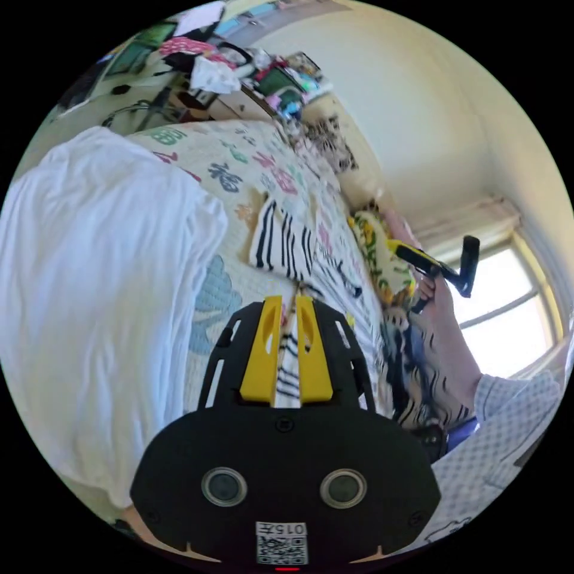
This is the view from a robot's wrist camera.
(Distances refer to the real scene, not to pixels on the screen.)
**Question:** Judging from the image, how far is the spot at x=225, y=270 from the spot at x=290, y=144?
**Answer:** 133.2 cm

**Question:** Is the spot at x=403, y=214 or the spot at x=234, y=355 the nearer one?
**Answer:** the spot at x=234, y=355

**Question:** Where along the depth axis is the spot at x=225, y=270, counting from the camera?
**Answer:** 31.4 cm

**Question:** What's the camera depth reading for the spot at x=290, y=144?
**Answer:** 102.4 cm

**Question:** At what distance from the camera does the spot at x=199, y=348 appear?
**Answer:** 23.4 cm

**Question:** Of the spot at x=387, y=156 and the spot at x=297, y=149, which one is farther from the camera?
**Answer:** the spot at x=387, y=156

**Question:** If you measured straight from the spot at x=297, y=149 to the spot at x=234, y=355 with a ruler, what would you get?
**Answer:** 152.7 cm

